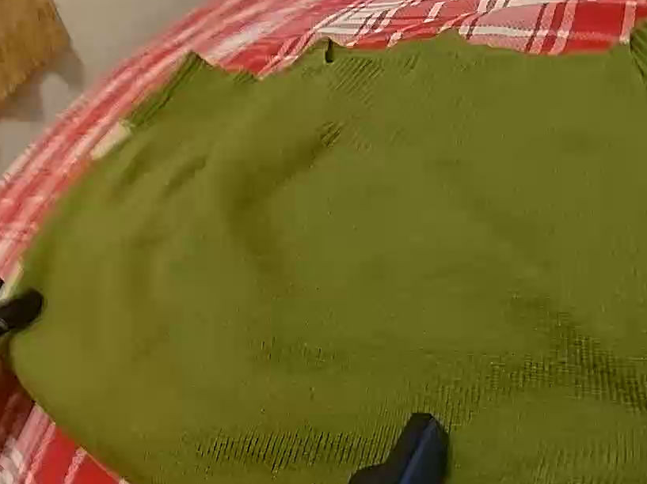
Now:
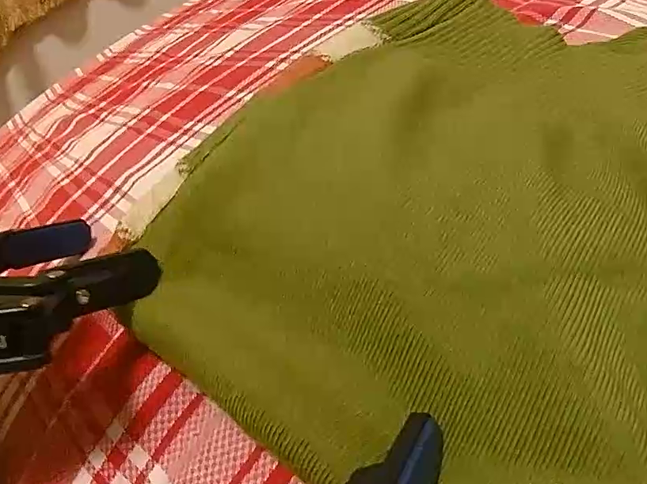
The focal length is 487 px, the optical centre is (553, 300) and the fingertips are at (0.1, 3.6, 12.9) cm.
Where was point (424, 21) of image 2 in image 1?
[158, 104]
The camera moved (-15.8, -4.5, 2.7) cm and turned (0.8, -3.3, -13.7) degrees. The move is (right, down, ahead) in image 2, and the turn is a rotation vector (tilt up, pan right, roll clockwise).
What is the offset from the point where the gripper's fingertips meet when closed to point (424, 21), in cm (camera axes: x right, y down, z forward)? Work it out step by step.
Same point in image 1: (158, 104)
Lens distortion: too large to triangulate
Estimated depth ≈ 23.6 cm
Right of the camera ≈ -7.3 cm
Down from the camera ≈ -15.8 cm
Offset = (right, down, depth) − fingertips = (-7.3, -15.8, 23.6) − (0.1, 3.6, 12.9) = (-7.4, -19.4, 10.7) cm
Between the fingers? no
